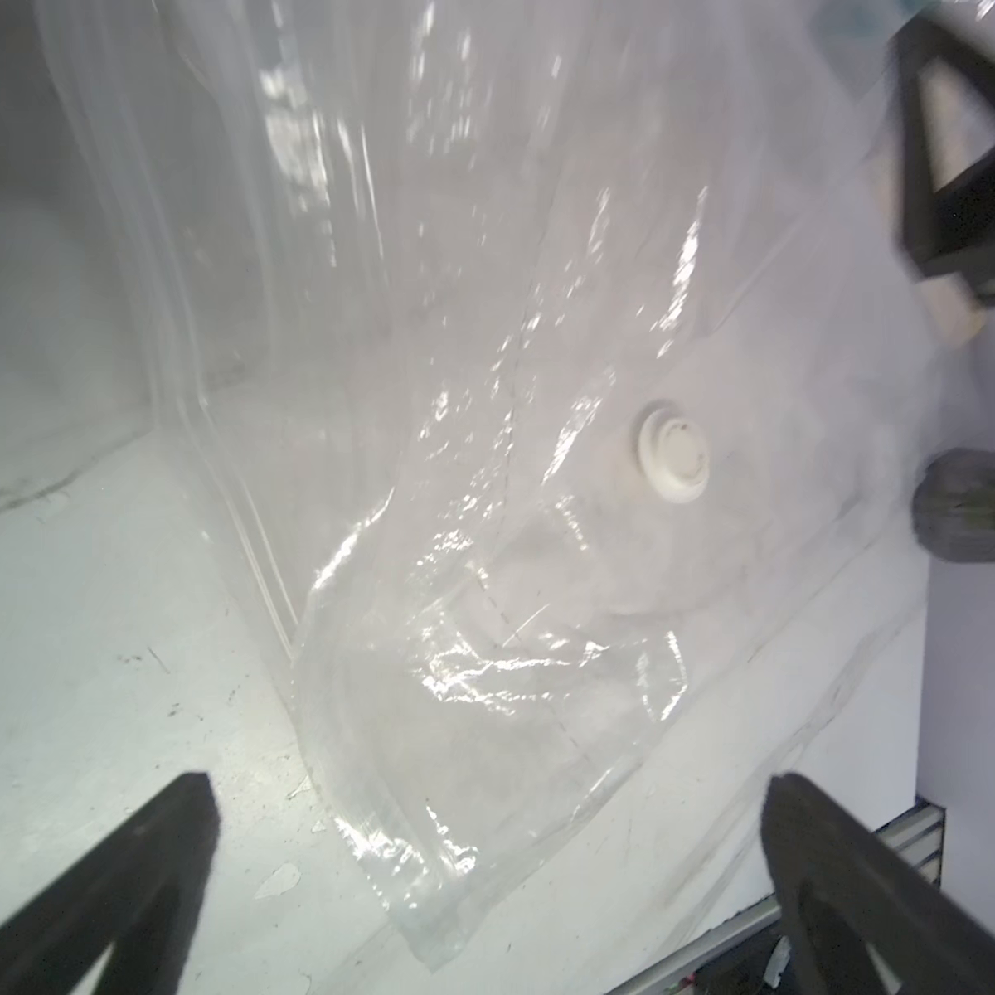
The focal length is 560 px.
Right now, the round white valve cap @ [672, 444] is 0.29 meters from the gripper tips.
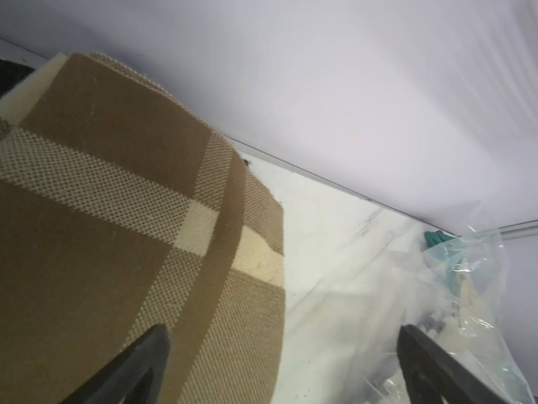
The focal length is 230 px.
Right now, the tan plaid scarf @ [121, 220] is 0.12 meters from the gripper tips.
